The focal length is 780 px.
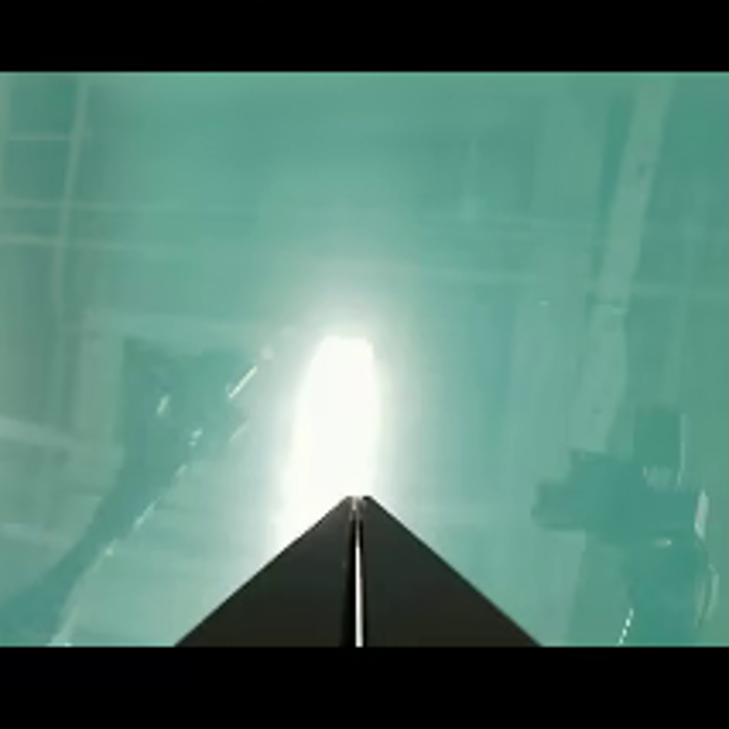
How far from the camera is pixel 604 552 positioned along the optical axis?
371 mm

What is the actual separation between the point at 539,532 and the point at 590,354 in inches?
3.48

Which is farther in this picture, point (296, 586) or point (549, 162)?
point (549, 162)

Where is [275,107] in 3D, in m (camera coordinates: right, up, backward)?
(-0.049, 0.142, -0.439)

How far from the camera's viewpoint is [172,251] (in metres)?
0.45

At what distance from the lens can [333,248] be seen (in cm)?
41.9

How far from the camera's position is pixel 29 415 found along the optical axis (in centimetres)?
46.1

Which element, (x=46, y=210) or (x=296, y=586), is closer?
(x=296, y=586)

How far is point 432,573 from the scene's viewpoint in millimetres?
129

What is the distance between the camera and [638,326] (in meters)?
0.37

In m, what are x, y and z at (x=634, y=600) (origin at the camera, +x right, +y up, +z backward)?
(0.124, -0.109, -0.365)

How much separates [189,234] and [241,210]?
1.32 inches

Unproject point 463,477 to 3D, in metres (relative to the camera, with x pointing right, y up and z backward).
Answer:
(0.050, -0.057, -0.395)

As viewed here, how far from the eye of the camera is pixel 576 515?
0.38m

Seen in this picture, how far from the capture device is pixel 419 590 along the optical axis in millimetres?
122

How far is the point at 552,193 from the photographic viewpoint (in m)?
0.39

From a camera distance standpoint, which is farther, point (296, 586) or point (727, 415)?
point (727, 415)

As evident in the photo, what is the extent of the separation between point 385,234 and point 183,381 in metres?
0.14

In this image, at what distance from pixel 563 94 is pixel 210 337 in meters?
0.22

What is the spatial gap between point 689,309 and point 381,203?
0.516 ft

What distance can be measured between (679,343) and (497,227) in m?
0.10
